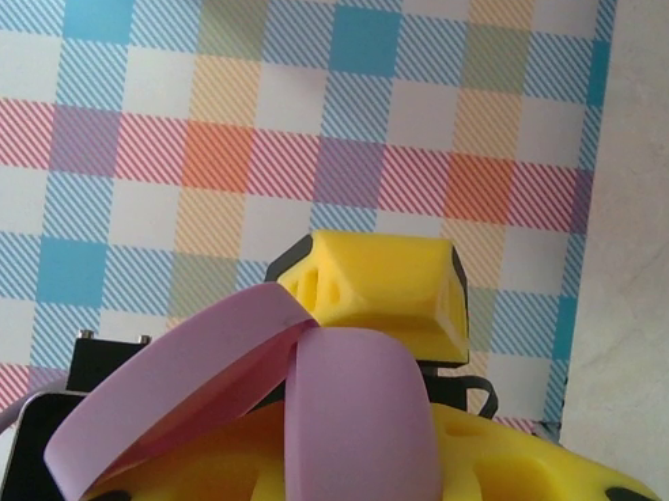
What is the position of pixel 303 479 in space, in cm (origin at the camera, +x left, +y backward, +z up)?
(0.3, -6.2, -2.6)

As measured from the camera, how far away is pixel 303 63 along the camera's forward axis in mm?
696

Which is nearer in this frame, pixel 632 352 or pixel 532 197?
pixel 632 352

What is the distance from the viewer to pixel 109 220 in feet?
2.342

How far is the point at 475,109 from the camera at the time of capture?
27.48 inches

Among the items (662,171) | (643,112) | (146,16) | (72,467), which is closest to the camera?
(72,467)

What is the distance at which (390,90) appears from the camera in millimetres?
697

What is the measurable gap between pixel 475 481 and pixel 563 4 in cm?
77.4

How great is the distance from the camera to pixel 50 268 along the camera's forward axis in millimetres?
719

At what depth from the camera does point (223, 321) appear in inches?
3.01

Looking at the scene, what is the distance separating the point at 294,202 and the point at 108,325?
0.974ft

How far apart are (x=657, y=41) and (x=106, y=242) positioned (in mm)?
688

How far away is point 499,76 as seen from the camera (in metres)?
0.695

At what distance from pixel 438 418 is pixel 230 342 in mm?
34

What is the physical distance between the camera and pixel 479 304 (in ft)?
2.348

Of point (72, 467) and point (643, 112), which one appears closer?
point (72, 467)

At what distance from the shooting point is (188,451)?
0.244 ft

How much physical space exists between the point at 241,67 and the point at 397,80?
207 mm

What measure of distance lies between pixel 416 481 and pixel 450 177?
66.8 centimetres

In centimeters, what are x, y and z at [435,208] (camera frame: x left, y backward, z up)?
(-13.5, -70.7, 5.7)

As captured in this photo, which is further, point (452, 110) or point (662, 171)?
point (452, 110)

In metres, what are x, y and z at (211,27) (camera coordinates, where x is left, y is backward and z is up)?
(0.161, -0.695, 0.293)

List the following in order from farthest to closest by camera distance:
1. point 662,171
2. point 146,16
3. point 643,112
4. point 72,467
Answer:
1. point 146,16
2. point 643,112
3. point 662,171
4. point 72,467
